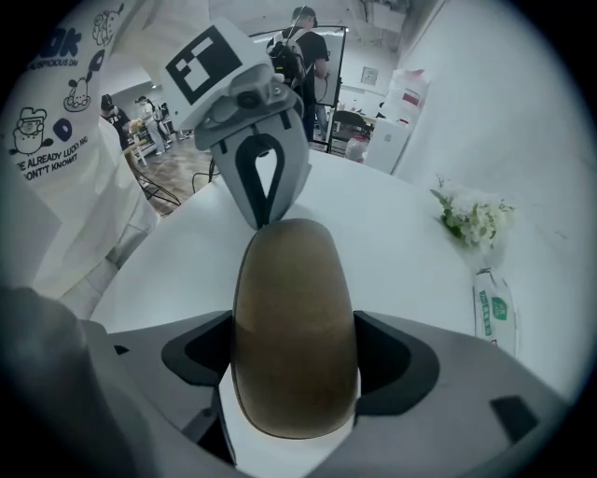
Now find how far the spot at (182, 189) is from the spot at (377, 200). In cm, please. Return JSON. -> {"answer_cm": 230.9}
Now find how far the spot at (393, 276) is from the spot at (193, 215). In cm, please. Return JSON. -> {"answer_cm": 27.8}
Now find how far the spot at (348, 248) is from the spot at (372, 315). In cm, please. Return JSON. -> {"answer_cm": 9.1}
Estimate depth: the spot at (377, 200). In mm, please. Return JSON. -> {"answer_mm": 229}
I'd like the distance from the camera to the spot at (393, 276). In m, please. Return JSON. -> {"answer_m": 0.141}
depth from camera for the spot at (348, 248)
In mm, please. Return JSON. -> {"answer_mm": 161}
